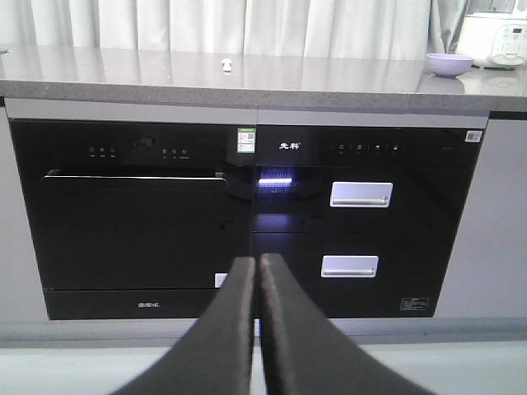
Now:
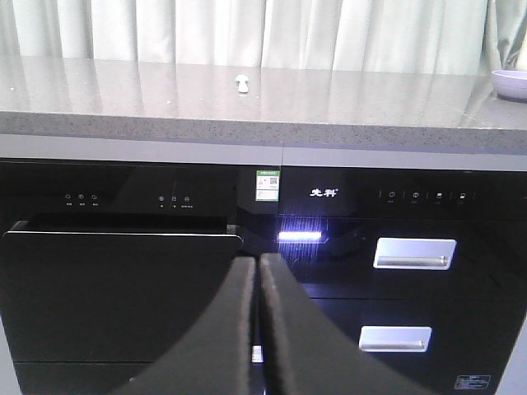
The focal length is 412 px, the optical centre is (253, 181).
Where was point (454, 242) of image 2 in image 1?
[391, 184]
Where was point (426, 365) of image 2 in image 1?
[375, 289]
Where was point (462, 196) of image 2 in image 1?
[395, 147]
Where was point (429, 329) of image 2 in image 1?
[376, 258]
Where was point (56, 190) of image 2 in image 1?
[83, 144]
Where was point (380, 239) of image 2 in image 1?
[334, 183]
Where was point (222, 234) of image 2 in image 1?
[212, 177]
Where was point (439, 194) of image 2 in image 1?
[377, 146]
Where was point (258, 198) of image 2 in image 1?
[239, 150]
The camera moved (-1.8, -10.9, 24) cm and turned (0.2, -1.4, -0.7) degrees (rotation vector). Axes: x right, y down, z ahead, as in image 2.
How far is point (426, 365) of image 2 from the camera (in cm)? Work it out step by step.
Match in image 1: (375, 289)
Lens distortion: small
Without the rotation = (375, 289) rotated by (-0.2, 1.4, 0.7) degrees = (385, 293)
Parallax in y = 293 - 365 = -72 px
Pixels from centre = 293 - 181 = 112 px
Depth = (focal length * move down - pixels from centre * move ahead) / parallax = (412 * (-10.9) - 112 * 24) / (-72) = (-4490.8 - 2688) / (-72) = -7178.8 / (-72) = 99.7 cm
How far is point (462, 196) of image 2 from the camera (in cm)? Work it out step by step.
Match in image 1: (395, 147)
Lens distortion: small
Without the rotation = (395, 147) rotated by (-0.2, 1.4, 0.7) degrees = (407, 150)
Parallax in x = 407 - 462 = -55 px
Pixels from centre = 407 - 253 = 154 px
Depth = (focal length * move right - pixels from centre * move ahead) / parallax = (412 * (-1.8) - 154 * 24) / (-55) = (-741.6 - 3696) / (-55) = -4437.6 / (-55) = 80.7 cm
